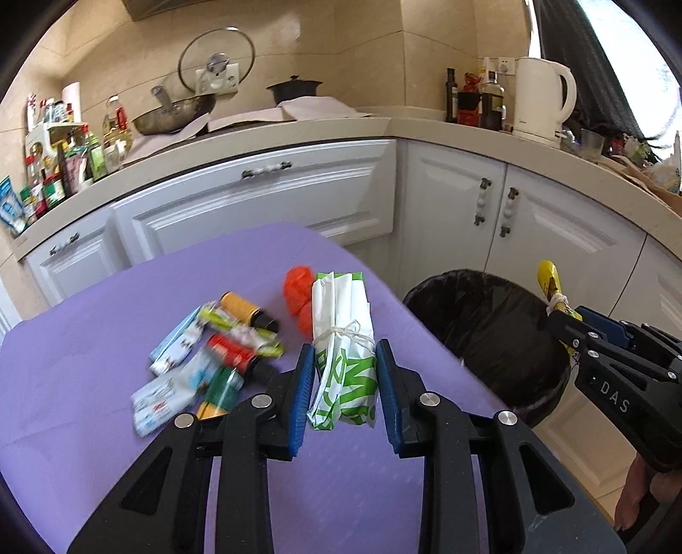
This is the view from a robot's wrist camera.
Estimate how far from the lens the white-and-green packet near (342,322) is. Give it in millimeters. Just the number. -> 118
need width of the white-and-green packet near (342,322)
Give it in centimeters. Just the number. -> 2.6
